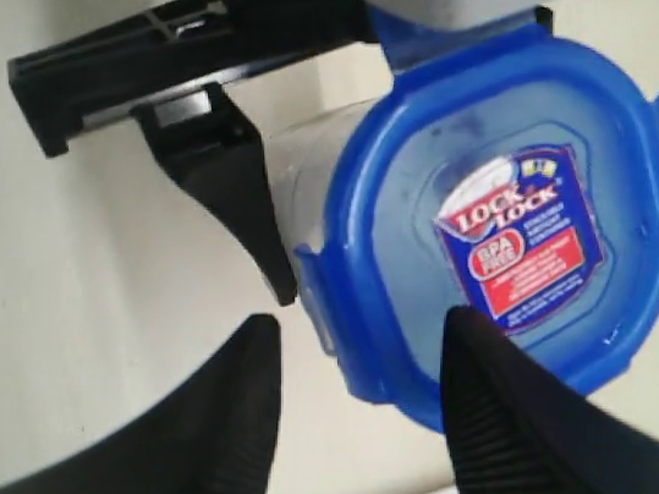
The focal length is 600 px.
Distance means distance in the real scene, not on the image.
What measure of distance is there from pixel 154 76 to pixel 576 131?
98 millimetres

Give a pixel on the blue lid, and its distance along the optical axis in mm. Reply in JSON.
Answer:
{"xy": [506, 231], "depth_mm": 134}

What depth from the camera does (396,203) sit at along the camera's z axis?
4.88 inches

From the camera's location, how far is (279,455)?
0.987 ft

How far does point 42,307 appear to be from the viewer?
255 millimetres

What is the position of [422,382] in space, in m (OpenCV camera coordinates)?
(0.020, 0.028, 0.129)

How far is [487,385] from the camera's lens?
0.090 metres

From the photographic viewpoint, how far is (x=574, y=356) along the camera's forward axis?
143 mm

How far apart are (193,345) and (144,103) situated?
166mm

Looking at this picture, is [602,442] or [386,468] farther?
[386,468]

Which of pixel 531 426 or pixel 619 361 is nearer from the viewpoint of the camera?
pixel 531 426

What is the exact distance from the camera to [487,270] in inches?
5.28

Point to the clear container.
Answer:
(297,177)

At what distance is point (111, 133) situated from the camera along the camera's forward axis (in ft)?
0.872

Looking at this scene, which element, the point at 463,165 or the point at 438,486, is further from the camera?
the point at 438,486

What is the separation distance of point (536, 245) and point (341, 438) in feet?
0.680

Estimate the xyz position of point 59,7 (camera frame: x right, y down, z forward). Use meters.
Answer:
(-0.115, -0.102, 0.256)

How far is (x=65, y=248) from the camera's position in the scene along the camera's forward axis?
0.847ft

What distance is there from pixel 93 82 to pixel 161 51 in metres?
0.017
